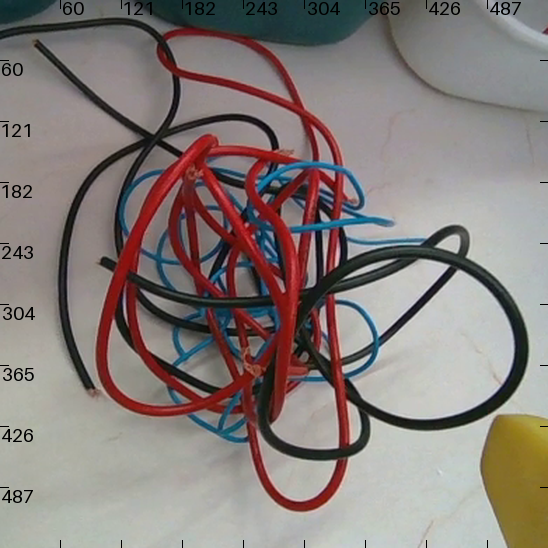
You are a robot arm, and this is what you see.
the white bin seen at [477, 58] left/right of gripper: right
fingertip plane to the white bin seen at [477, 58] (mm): 232
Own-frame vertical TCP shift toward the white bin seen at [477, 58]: up
